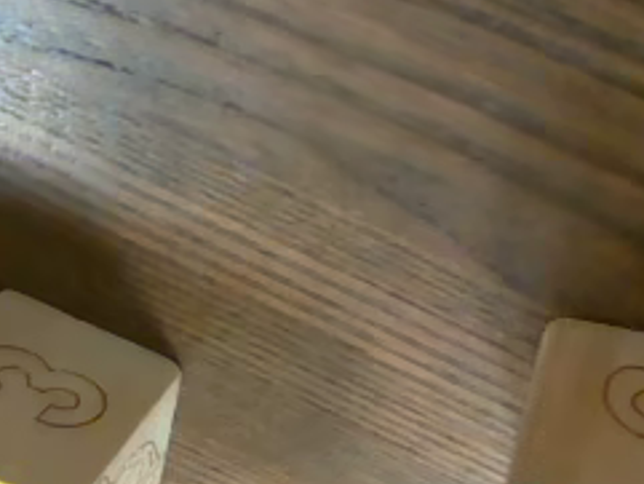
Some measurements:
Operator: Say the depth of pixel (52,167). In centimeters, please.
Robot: 12.0 centimeters
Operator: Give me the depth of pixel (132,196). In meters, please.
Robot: 0.118 meters
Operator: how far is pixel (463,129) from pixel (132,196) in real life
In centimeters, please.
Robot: 4.6 centimeters
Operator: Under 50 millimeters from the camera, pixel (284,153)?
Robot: No
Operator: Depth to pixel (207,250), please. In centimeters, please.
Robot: 11.8 centimeters
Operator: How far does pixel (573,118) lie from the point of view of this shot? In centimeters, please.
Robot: 9.1 centimeters
